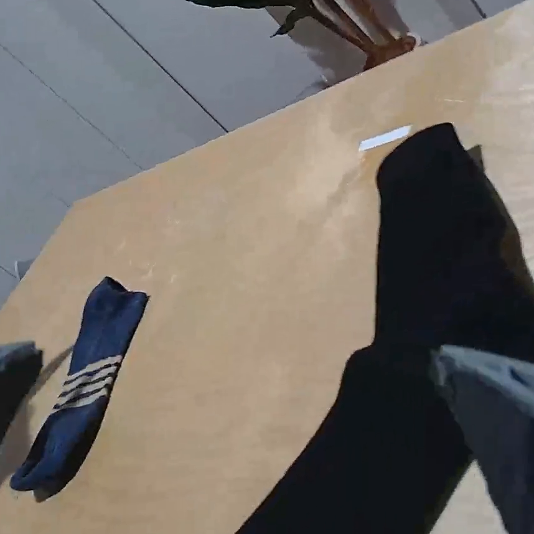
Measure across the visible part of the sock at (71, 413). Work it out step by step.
Actual size ≈ 18.0 cm
Opposite edges: (39, 491), (124, 289)
Size in the image = √((124 − 39)² + (491 − 289)²) = 219 px
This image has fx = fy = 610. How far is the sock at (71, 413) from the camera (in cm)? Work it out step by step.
Distance from the camera = focal length × actual size / size in the image = 610 × 18.0 / 219 = 50.1 cm
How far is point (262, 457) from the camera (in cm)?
31.2
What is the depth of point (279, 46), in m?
2.297
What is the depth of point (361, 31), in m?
1.785
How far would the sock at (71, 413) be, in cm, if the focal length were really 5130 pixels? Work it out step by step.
Distance from the camera = focal length × actual size / size in the image = 5130 × 18.0 / 219 = 421.6 cm
